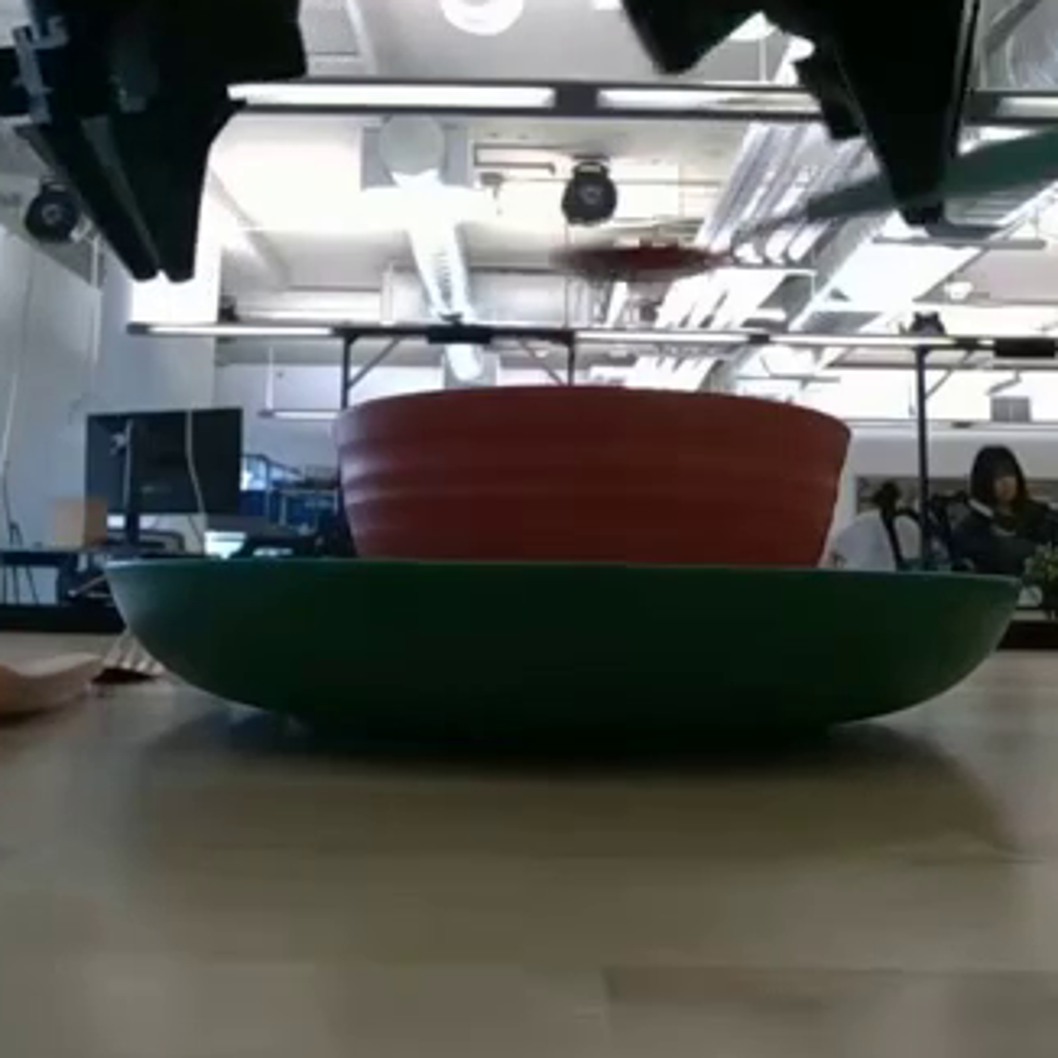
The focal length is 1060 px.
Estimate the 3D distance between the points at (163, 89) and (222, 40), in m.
0.03
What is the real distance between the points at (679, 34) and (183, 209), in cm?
20.8
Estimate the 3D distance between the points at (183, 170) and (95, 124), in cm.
4.0
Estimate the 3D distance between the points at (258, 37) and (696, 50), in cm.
15.7
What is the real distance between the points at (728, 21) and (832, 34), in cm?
7.0
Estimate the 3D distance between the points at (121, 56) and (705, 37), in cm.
20.5
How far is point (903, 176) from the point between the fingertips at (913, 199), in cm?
0.8
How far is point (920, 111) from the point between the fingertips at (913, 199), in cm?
2.5
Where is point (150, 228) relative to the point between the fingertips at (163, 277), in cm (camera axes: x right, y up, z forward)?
0.6, 1.3, -3.3
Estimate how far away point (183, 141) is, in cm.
42.5
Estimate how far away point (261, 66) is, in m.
0.37
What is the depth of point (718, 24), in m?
0.38
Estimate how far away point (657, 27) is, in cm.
36.8
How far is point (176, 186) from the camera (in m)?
0.43
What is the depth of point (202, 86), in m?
0.36
